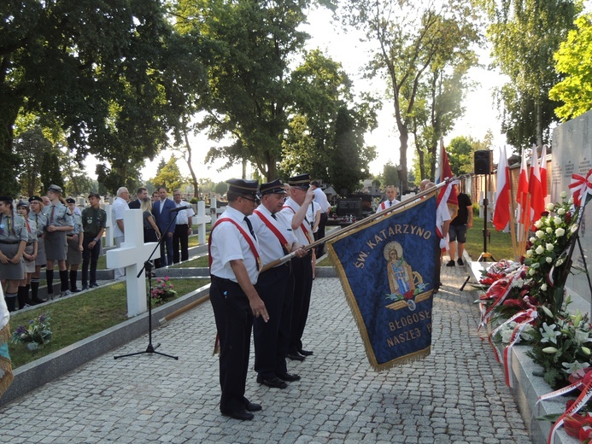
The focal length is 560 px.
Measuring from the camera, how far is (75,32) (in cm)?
2178

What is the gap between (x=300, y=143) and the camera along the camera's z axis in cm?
5147

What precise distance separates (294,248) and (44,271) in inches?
400

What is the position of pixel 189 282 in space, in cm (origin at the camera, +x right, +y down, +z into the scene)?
(-230, 130, 1205)

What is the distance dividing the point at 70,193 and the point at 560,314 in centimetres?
7952

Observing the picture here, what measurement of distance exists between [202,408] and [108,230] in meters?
14.7

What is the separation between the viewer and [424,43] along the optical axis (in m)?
29.4

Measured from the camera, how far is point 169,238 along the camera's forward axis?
565 inches

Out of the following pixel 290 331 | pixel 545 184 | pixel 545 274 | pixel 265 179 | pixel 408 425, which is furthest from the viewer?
pixel 265 179

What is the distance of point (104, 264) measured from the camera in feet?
49.8

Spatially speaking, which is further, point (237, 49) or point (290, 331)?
point (237, 49)

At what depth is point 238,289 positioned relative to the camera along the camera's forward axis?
16.4 feet

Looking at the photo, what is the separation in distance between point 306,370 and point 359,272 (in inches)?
61.0

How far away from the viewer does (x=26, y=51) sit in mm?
22250

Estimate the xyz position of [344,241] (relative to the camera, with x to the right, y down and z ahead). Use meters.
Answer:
(0.48, 0.19, 5.47)

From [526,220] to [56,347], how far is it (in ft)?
26.0

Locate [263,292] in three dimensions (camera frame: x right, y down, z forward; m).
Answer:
(-0.34, 0.73, 5.83)

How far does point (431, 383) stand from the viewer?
228 inches

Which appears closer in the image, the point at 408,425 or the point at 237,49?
the point at 408,425

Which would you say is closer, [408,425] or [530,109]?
[408,425]

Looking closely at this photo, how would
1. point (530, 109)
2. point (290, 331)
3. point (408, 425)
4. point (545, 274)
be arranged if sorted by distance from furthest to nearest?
1. point (530, 109)
2. point (290, 331)
3. point (545, 274)
4. point (408, 425)

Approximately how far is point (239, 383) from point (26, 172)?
5180cm

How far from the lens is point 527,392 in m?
4.32
